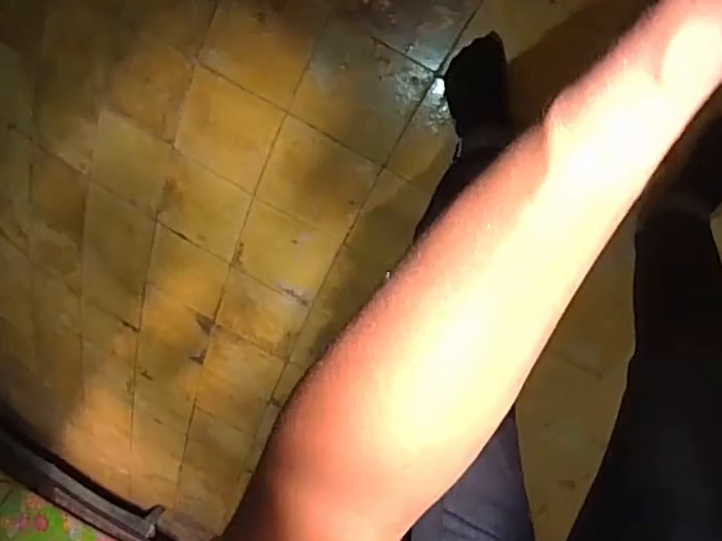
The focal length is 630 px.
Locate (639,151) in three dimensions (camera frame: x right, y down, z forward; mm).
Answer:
(94, -41, 196)

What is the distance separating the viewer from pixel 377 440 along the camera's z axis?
23.1cm

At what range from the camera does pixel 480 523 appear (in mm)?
487

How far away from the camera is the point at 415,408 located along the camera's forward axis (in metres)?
0.229

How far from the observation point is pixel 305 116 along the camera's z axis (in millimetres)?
1074

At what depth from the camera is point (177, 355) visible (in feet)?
5.284

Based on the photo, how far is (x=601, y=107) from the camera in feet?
0.637

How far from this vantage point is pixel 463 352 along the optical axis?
22.4 centimetres

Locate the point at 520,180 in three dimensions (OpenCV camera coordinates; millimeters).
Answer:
(55, -31, 210)

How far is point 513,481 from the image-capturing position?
1.808 feet

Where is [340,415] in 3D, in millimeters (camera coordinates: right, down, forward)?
(-9, 55, 238)

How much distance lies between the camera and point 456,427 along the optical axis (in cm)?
24.0
